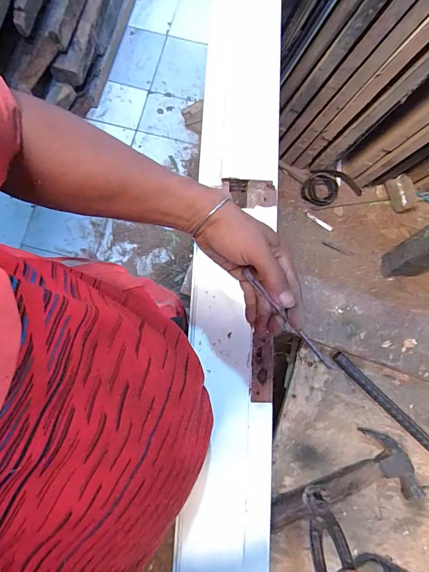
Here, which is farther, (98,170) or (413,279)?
(413,279)

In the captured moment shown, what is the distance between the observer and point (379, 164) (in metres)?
1.199

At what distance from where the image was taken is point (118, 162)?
1.025ft

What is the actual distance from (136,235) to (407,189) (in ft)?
3.502

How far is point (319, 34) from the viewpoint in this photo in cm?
82.6

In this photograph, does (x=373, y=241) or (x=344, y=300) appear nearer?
(x=344, y=300)

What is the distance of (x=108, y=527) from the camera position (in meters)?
0.223

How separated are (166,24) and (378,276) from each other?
150.3cm

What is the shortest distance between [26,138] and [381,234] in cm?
129.9

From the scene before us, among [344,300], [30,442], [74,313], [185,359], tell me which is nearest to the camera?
[30,442]

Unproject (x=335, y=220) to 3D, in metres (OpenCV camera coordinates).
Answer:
(0.480, -0.261, 1.322)

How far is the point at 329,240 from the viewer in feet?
4.259

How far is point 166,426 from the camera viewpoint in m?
0.281

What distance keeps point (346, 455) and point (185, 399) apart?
0.366 meters

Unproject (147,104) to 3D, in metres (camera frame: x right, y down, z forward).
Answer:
(-0.298, -0.808, 1.484)

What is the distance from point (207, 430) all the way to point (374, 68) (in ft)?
3.147

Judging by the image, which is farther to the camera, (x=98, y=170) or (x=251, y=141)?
(x=251, y=141)

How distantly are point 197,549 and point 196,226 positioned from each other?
0.417 metres

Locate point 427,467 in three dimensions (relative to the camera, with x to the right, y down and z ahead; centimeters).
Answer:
(34.6, 29.3, 54.0)

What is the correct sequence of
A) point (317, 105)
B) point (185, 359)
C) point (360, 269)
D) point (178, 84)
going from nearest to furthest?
point (185, 359) < point (317, 105) < point (360, 269) < point (178, 84)

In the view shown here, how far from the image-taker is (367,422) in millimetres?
551

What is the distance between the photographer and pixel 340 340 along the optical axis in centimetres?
54.7

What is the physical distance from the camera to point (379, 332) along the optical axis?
548mm
